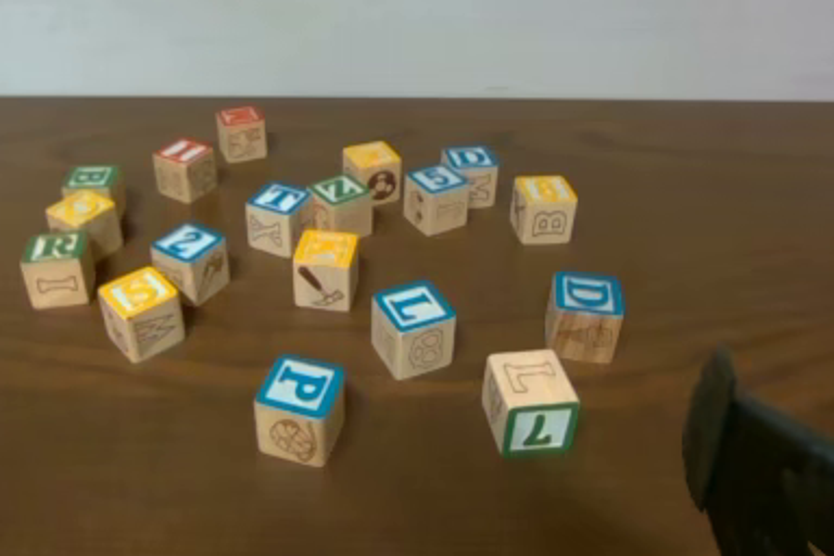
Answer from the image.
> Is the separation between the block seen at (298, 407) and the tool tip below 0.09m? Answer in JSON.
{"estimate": false}
